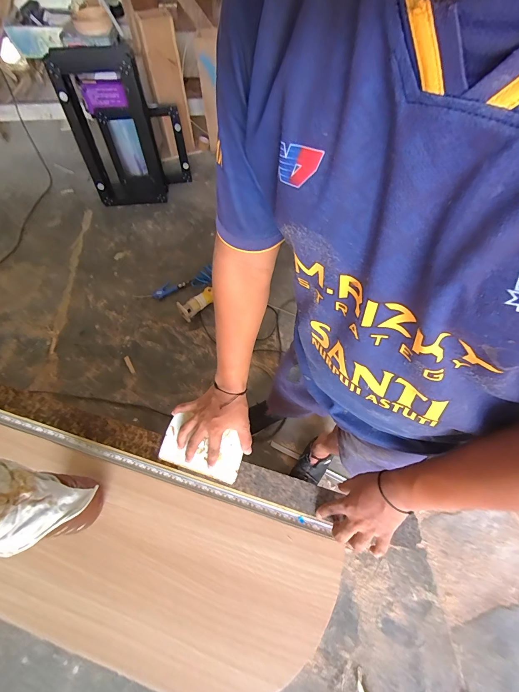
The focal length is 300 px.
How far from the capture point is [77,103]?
161.4 cm

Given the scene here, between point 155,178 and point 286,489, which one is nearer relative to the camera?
point 286,489

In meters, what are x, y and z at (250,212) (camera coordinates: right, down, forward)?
(-0.010, -0.143, 0.328)

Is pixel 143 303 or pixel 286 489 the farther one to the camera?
pixel 143 303

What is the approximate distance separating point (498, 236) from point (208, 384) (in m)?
1.28

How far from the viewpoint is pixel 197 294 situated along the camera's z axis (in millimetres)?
1531

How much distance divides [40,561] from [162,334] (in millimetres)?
1025

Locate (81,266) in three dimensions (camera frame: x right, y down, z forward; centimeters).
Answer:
(-99.3, -44.3, 170.0)

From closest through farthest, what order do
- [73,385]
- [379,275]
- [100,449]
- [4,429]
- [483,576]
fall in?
[379,275] → [100,449] → [4,429] → [483,576] → [73,385]

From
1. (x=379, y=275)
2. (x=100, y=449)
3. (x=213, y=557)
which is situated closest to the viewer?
(x=379, y=275)

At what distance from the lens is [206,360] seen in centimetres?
140.5

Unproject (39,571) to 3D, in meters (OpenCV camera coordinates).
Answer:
(-0.352, 0.360, 0.488)

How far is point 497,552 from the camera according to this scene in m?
1.05

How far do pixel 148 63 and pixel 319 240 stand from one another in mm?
2282

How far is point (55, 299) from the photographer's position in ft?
5.11

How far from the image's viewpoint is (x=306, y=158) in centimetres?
20.9

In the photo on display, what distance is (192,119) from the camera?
6.631 ft

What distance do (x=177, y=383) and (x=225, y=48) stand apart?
1.21 metres

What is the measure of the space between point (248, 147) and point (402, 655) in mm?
1411

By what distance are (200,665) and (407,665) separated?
91.8 cm

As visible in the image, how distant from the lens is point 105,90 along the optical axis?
164.4cm

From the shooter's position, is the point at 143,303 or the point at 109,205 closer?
the point at 143,303

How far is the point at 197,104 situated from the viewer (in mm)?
2074
